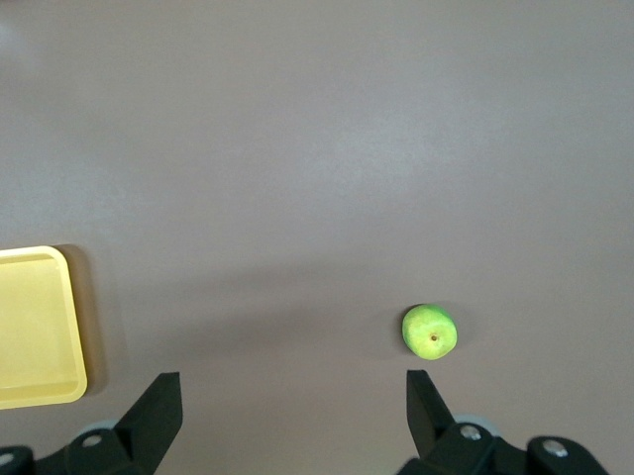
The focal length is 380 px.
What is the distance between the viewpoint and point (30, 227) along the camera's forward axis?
636mm

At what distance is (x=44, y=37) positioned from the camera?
60.8 centimetres

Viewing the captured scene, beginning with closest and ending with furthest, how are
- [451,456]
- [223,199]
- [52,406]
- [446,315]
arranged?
[451,456]
[446,315]
[223,199]
[52,406]

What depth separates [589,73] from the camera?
0.587 meters

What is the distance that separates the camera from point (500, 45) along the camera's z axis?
1.928ft

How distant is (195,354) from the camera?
0.647 m

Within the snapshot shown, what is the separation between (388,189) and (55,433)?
715 millimetres

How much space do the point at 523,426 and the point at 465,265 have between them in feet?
0.967

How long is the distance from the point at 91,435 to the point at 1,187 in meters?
0.719

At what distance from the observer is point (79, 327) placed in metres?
0.646

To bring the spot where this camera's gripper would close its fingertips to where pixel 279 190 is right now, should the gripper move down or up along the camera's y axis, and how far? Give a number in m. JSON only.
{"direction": "up", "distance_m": 0.138}

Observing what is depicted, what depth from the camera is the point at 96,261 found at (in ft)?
2.092

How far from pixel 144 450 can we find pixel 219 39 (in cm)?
62.3

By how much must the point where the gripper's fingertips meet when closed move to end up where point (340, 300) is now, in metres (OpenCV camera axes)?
(0.045, 0.041, 0.468)

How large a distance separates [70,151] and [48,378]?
0.389m

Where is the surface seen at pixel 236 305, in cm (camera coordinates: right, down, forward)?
(-13.8, 11.0, 63.8)

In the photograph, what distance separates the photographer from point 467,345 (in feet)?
2.076

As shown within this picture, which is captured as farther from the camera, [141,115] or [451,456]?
[141,115]

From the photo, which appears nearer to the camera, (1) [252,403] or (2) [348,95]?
(2) [348,95]

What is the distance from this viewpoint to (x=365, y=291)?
63.0 centimetres

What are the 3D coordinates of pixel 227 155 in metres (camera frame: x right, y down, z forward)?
(-0.148, -0.134, 0.616)

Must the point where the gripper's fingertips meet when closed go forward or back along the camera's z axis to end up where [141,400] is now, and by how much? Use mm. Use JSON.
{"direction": "back", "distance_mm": 38}

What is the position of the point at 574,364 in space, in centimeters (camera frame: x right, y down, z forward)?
(42.2, 20.9, 62.9)

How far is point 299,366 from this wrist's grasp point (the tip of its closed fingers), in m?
0.505

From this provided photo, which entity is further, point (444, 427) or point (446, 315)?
point (446, 315)

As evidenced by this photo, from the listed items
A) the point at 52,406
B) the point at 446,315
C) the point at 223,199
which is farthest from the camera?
the point at 52,406

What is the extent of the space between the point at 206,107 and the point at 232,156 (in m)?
0.088
